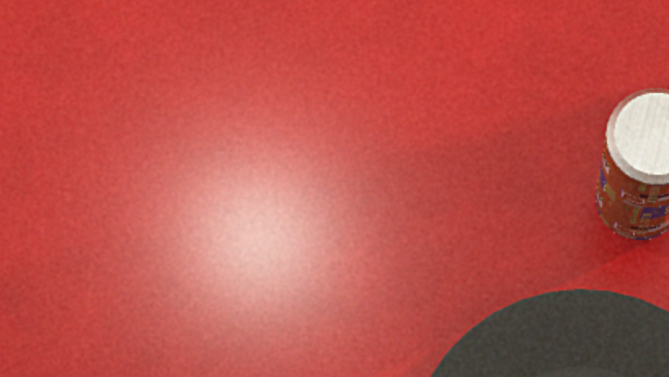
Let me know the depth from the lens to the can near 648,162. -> Roughly 0.802 m from the viewpoint.
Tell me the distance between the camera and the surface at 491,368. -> Approximately 0.906 m.
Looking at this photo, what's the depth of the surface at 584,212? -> That's 0.936 m.
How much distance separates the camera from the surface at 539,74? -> Estimated at 0.962 m.
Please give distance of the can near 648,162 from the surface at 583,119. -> Best guess: 0.152 m.
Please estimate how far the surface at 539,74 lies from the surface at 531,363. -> approx 0.183 m
